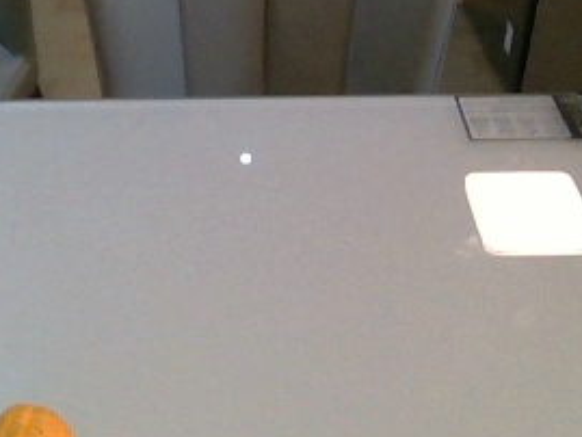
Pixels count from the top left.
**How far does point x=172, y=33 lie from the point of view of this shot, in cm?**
Somewhere near 107.8 cm.

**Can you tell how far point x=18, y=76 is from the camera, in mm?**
That's 1386 mm.

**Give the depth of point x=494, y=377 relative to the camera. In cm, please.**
Depth: 56.7 cm.

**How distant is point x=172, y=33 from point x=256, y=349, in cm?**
The distance is about 61.1 cm.

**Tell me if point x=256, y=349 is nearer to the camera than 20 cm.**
nope

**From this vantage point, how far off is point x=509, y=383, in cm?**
Close to 56.2 cm.

